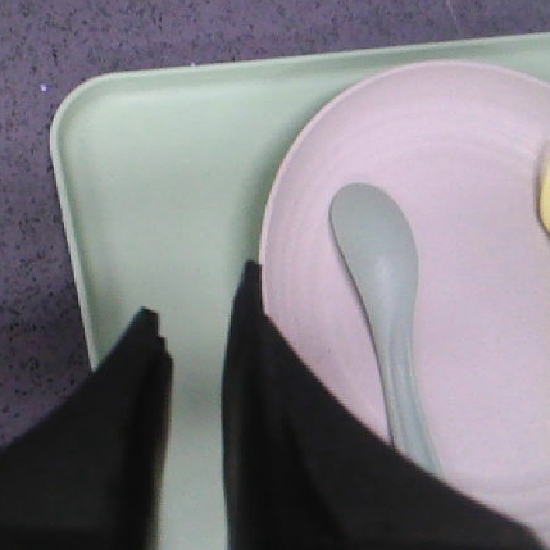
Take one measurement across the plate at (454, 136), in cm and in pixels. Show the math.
Real size ≈ 17.6 cm
Edge pixels: (440, 60), (440, 459)
Size in the image = 459 − 60 = 399 px
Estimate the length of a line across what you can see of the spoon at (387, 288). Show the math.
Real size ≈ 12.5 cm
Edge pixels: (358, 183), (439, 469)
Size in the image = √((439 − 358)² + (469 − 183)²) = 297 px
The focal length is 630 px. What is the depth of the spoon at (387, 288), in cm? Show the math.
Distance = focal length × real size ÷ size in the image = 630 × 12.5 ÷ 297 = 26.5 cm
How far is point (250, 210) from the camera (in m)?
0.28
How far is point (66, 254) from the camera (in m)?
0.26
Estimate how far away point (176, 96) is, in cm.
28.7
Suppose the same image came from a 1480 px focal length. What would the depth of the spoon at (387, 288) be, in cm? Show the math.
Distance = focal length × real size ÷ size in the image = 1480 × 12.5 ÷ 297 = 62.3 cm
